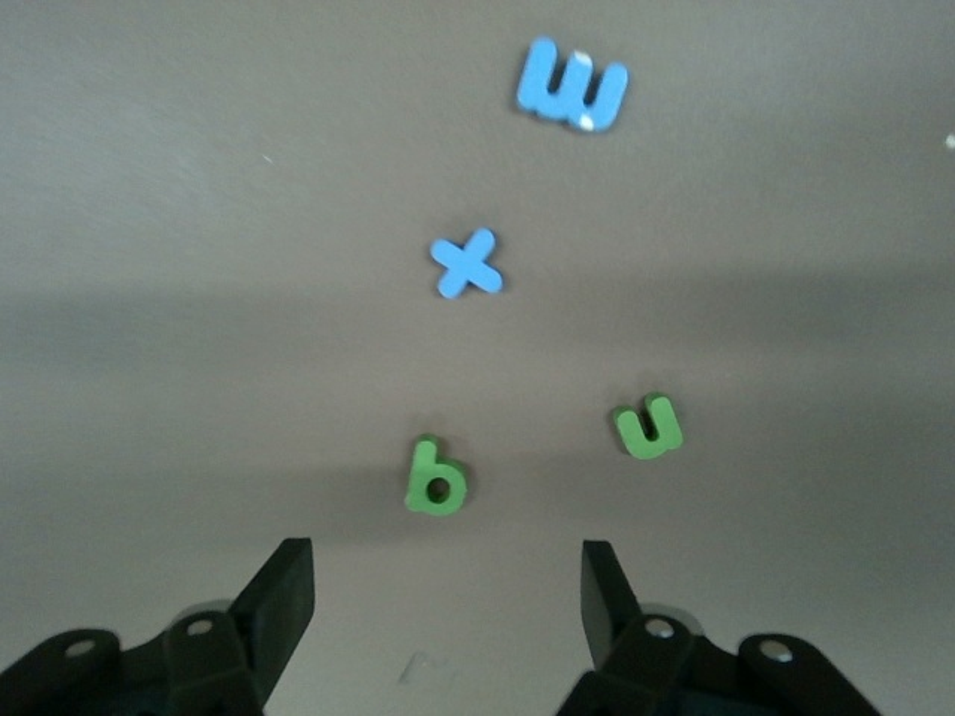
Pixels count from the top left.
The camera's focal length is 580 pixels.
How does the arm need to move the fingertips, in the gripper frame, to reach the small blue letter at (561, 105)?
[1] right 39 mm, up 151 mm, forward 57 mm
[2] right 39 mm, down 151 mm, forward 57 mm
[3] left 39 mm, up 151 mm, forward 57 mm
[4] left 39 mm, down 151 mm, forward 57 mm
[1]
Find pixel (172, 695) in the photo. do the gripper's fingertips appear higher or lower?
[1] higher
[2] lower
[1]
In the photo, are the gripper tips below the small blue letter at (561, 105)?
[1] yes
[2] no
[1]
